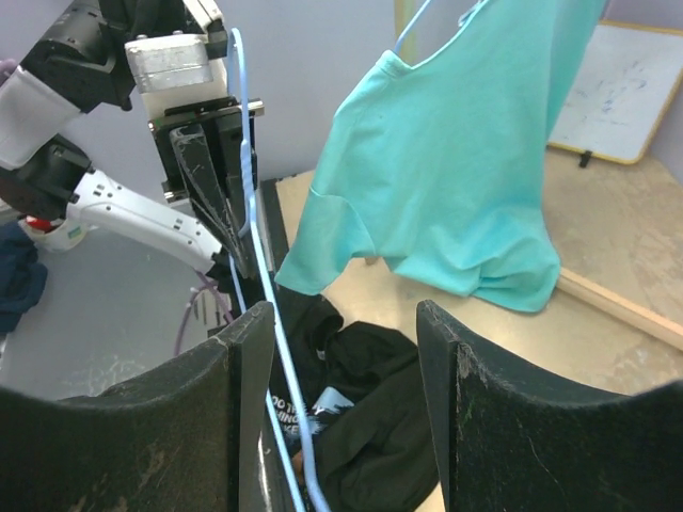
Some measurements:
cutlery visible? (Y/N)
N
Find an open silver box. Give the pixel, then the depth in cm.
no open silver box visible
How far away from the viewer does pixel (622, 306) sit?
59.3 centimetres
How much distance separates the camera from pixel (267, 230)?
81.2 centimetres
